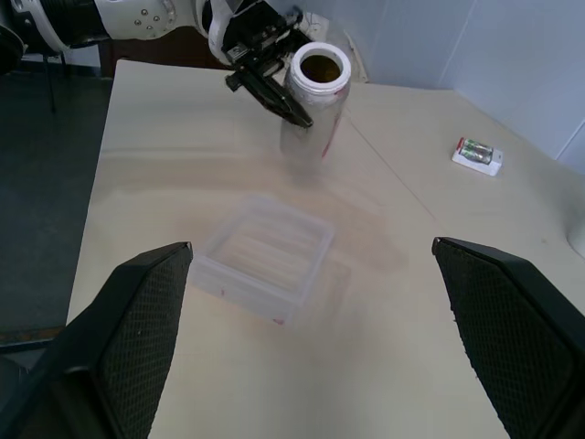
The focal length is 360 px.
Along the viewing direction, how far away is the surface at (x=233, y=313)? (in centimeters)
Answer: 29.3 cm.
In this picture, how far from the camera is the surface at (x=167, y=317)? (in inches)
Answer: 3.2 in.
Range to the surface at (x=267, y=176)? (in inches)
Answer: 18.1 in.
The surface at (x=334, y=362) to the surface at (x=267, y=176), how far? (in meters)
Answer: 0.254 m.
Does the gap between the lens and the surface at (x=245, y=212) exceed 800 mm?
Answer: Nope.
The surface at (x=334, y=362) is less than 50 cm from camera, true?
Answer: Yep.
